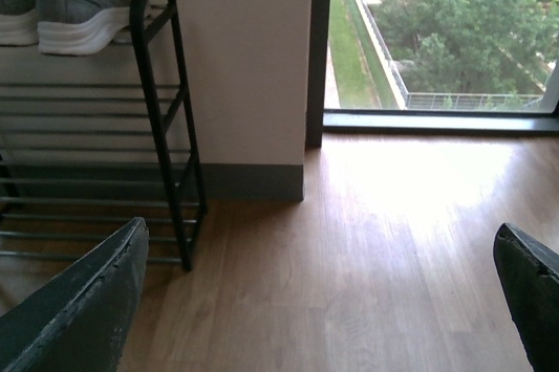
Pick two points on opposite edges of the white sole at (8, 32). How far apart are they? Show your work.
Physical span: about 4.3 cm
Endpoints: (7, 15), (9, 45)
Span in pixels = sqrt((9 - 7)^2 + (45 - 15)^2) = 30 px
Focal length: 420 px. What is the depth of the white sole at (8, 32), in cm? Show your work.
Distance = focal length * physical span / span in pixels = 420 * 4.3 / 30 = 60.2 cm
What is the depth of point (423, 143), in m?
1.284
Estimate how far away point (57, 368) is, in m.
0.067
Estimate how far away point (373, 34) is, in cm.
125.9
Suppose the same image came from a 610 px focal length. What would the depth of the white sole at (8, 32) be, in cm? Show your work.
Distance = focal length * physical span / span in pixels = 610 * 4.3 / 30 = 87.4 cm
